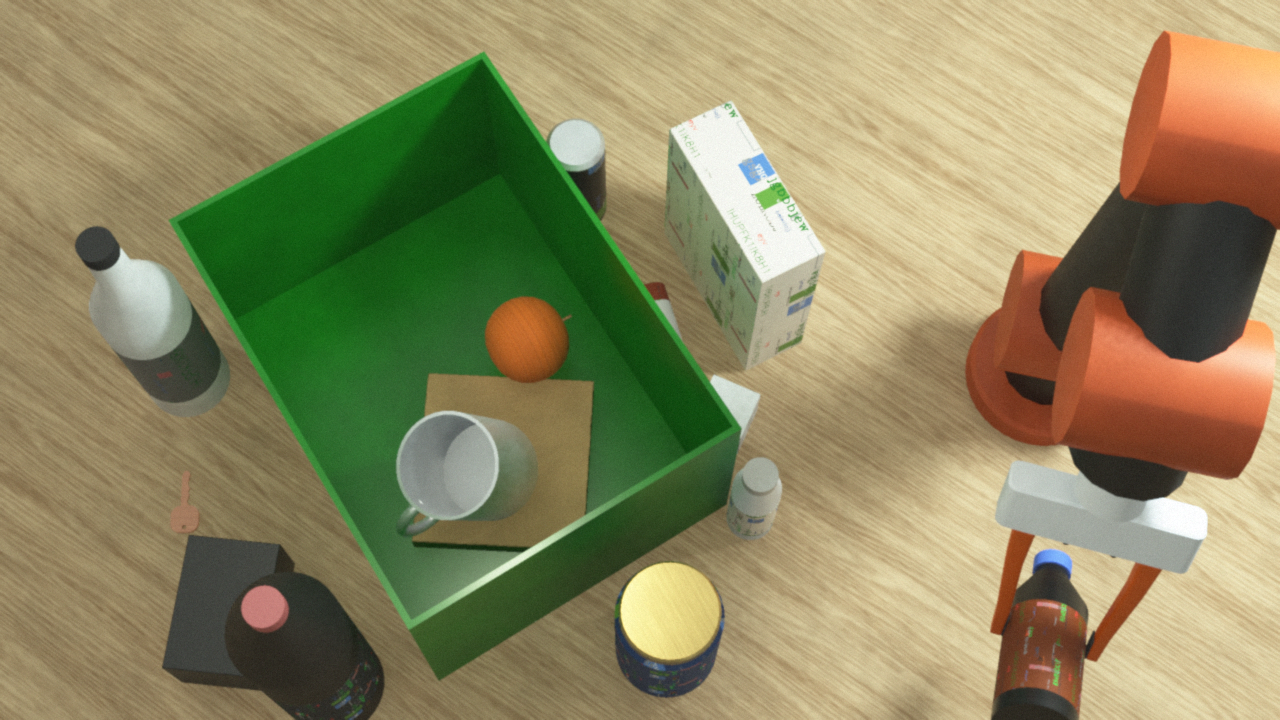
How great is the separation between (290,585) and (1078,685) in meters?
0.582

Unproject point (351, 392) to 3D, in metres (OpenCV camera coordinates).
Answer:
(-0.267, 0.030, 1.582)

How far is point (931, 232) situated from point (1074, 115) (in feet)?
0.644

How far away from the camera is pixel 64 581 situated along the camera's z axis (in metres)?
1.521

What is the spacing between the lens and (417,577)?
1.521 metres

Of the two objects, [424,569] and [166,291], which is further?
[424,569]

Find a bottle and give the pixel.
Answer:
(754, 499)

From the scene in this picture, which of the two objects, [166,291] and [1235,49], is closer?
[1235,49]

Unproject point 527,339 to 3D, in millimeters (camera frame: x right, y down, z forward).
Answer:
(-99, -18, 1508)

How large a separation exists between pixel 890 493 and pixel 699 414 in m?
0.231

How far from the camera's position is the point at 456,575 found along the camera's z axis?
152.2cm

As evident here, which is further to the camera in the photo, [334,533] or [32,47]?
[32,47]

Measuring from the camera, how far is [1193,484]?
1.560m

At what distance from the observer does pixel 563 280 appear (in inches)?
63.90

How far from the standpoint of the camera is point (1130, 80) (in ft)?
5.599

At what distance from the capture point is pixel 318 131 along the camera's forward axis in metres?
1.680

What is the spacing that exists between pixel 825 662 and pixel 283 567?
0.479 meters

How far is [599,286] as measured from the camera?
1.519m
